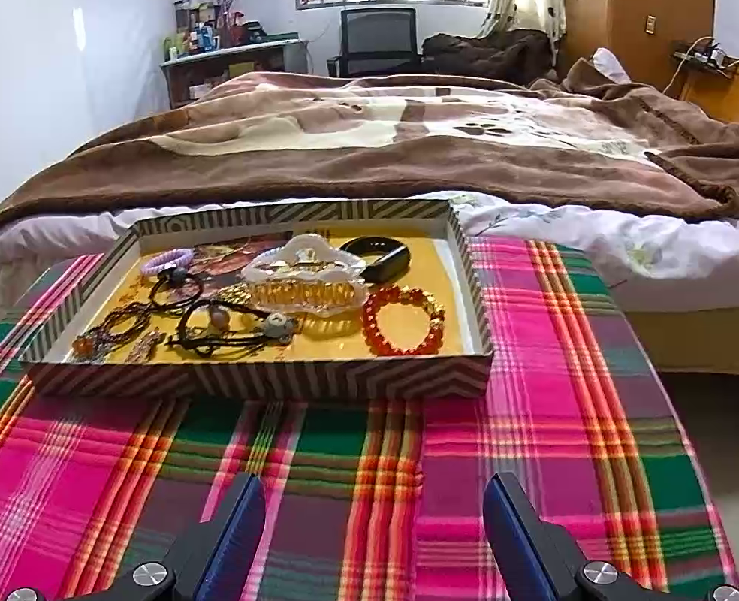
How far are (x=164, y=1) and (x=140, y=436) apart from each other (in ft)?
9.214

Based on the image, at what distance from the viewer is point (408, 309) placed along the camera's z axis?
1.116ft

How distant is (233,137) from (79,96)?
4.217 feet

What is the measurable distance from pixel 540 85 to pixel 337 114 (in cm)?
119.7

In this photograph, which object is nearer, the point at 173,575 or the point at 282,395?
the point at 173,575

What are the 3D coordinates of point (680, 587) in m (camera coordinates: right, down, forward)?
(0.151, 0.130, 0.151)

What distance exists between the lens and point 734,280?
571 millimetres

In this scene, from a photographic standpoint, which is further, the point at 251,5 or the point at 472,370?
the point at 251,5

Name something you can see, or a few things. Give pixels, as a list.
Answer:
- black band [381, 246]

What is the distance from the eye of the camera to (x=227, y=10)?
7.618 feet

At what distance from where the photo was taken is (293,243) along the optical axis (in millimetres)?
346

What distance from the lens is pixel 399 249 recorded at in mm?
380

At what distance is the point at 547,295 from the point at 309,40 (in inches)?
104.98

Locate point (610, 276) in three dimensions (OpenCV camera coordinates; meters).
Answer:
(0.335, -0.043, 0.584)

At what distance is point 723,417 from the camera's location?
0.844 meters

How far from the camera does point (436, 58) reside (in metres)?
2.197

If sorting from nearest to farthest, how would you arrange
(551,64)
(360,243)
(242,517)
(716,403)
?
(242,517)
(360,243)
(716,403)
(551,64)

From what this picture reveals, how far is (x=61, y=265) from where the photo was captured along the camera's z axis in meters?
0.461
